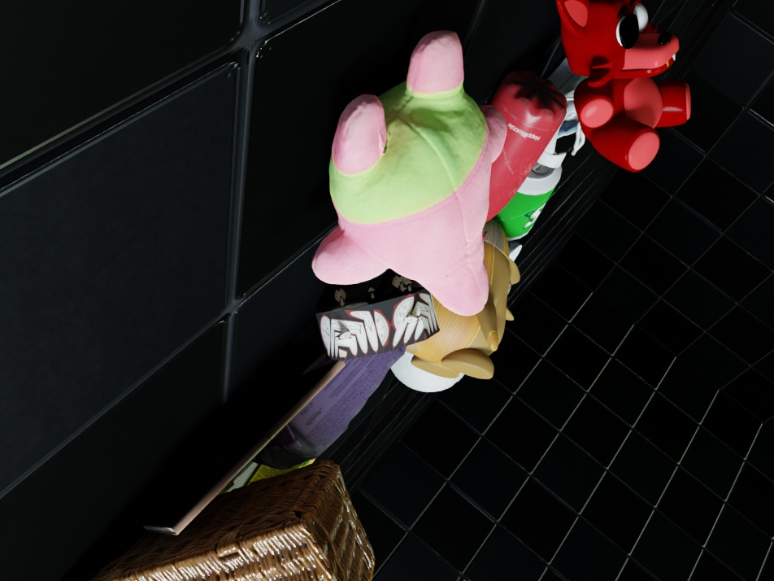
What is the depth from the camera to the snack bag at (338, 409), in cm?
81.3
